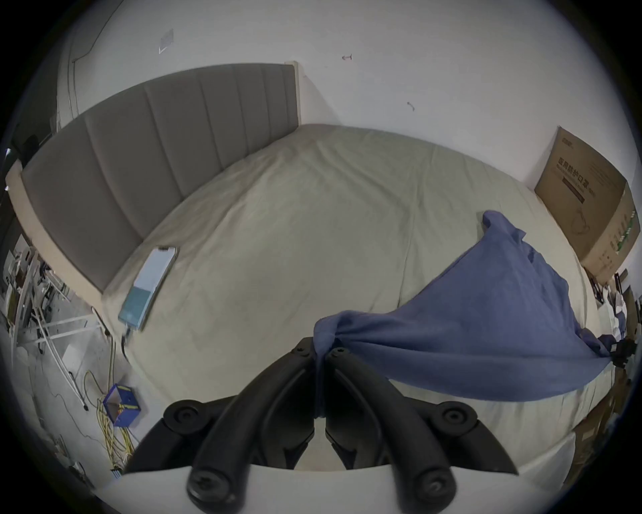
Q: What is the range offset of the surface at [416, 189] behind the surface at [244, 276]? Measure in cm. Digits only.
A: 15.2
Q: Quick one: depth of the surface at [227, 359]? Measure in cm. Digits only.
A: 18.0
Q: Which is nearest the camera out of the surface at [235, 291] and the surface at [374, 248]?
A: surface at [235, 291]
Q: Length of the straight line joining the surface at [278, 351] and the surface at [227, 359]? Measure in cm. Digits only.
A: 6.2
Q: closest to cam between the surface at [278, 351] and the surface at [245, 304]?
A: surface at [278, 351]
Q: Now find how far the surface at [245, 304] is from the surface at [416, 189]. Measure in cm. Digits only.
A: 43.8
